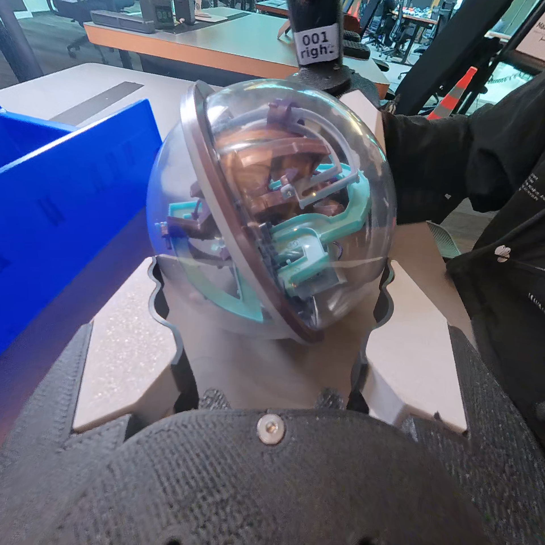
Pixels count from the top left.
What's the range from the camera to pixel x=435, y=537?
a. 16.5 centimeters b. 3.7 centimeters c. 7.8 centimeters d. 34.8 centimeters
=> b. 3.7 centimeters
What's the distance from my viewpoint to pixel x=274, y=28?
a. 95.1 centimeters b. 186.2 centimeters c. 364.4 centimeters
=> a. 95.1 centimeters
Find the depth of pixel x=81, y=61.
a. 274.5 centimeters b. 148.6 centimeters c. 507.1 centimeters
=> a. 274.5 centimeters
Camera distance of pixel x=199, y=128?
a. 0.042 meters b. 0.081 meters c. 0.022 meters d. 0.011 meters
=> b. 0.081 meters
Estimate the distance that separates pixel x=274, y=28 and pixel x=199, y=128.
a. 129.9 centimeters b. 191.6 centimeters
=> a. 129.9 centimeters
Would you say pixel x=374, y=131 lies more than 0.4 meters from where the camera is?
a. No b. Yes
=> a. No
